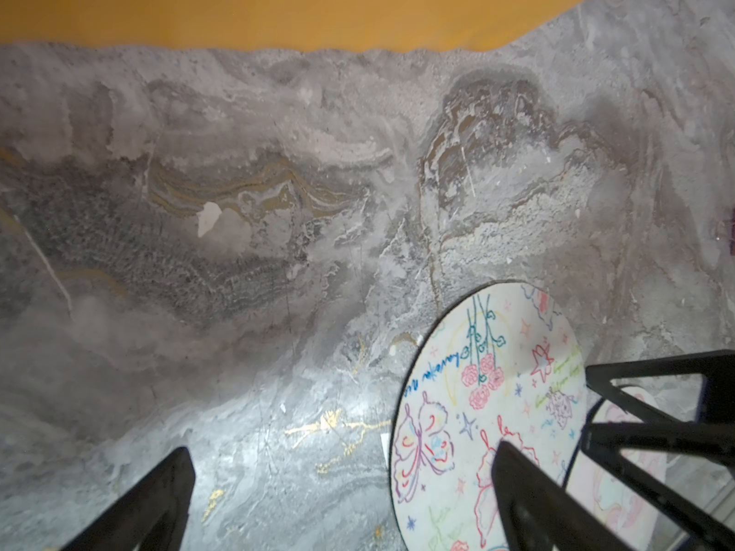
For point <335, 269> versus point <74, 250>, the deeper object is point <335, 269>.
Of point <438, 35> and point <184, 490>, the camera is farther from point <438, 35>.
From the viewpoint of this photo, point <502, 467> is 4 in away.
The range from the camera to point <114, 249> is 4 in.
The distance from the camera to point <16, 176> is 3 in.
